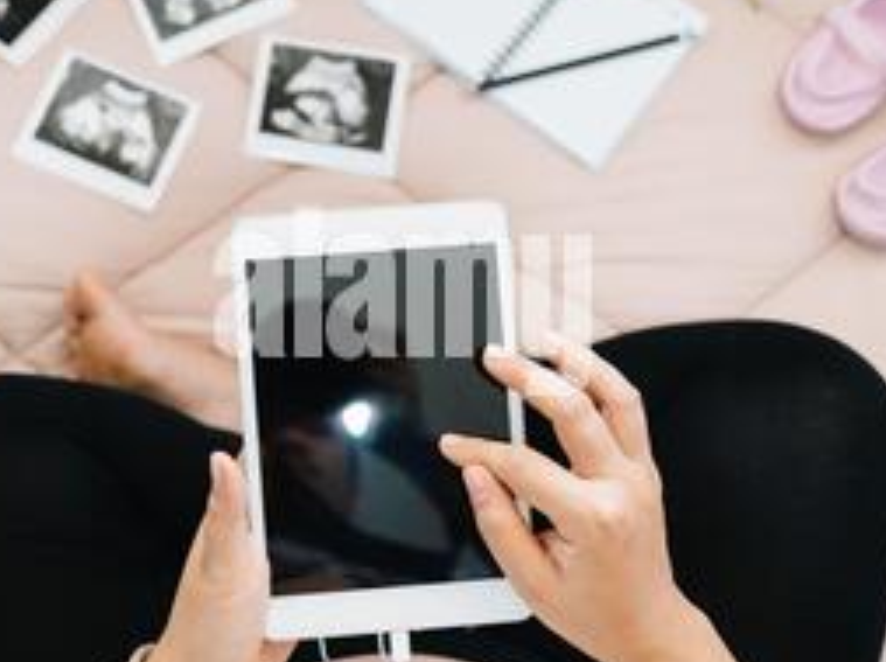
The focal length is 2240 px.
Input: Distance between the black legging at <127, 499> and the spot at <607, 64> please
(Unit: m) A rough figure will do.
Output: 0.4
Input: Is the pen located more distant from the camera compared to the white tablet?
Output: yes
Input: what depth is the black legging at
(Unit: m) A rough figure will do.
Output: 1.2
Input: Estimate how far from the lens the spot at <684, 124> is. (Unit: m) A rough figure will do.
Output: 1.4
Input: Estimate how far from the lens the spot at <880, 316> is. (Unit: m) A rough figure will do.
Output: 1.3
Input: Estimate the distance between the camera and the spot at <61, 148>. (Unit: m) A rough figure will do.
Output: 1.4
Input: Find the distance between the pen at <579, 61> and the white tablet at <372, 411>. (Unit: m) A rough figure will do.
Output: 0.3
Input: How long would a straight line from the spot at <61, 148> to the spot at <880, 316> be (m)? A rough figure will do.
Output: 0.5
